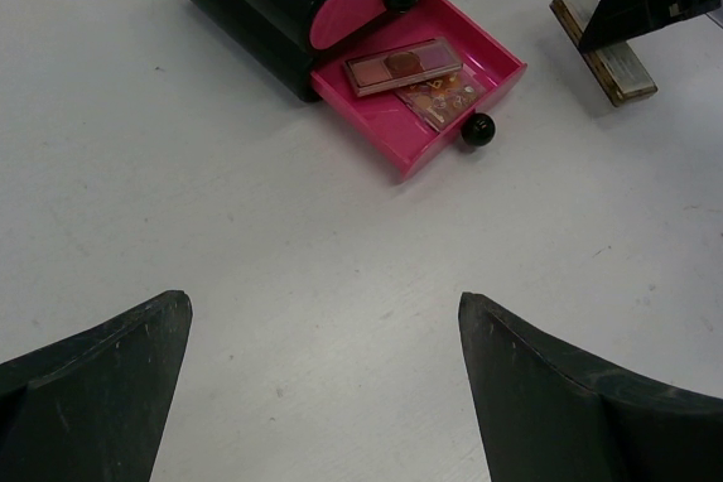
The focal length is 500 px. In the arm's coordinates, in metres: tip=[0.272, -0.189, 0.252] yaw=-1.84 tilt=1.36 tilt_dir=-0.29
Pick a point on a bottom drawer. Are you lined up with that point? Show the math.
Bottom drawer: pixel (387, 123)
Going straight down, the gripper lands at: (300, 420)
Error right in the picture ≈ 0.070 m
Error up in the picture ≈ 0.264 m
Picture right, in the arm's axes = (cos(yaw), sin(yaw)) = (cos(-1.84), sin(-1.84)) = (-0.266, -0.964)
Picture up, in the arm's axes = (-sin(yaw), cos(yaw)) = (0.964, -0.266)
Move = error right · picture right + error up · picture up = 0.070 · (-0.266, -0.964) + 0.264 · (0.964, -0.266) = (0.236, -0.138) m
New position = tip + move = (0.272, -0.189) + (0.236, -0.138) = (0.508, -0.327) m
Length of the move = √(0.236² + (-0.138)²) = 0.273 m
Lined up (within 0.02 m)? 0.273 ≥ 0.02, so no
